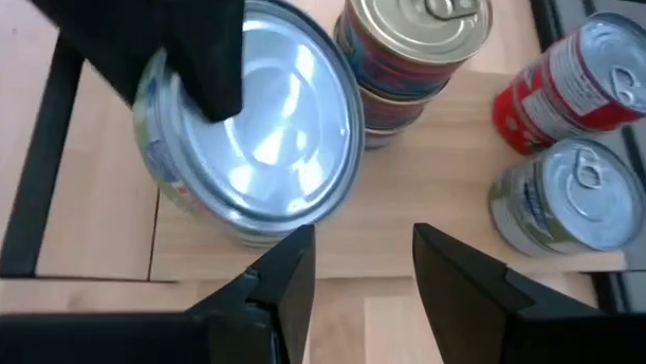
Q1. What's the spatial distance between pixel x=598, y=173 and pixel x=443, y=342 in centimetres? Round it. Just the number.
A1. 25

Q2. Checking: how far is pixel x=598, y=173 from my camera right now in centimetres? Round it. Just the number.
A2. 26

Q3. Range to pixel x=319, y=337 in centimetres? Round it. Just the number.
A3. 29

